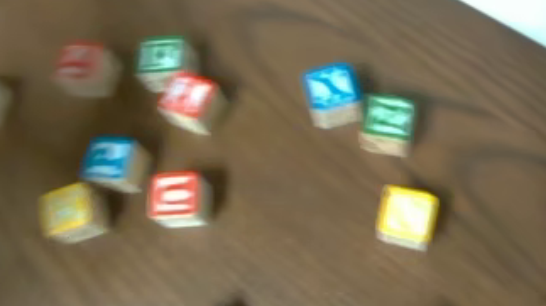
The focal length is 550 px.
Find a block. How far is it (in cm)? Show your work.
Location: (408, 203)
Edge pixels: (378, 212), (435, 223)
Span in pixels = sqrt((435 - 378)^2 + (223 - 212)^2) = 58 px
Physical span ≈ 3.5 cm
Distance from the camera = focal length * physical span / span in pixels = 550 * 3.5 / 58 = 33.2 cm
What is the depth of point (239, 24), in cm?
42.6
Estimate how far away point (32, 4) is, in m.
0.459
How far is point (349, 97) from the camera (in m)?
0.364
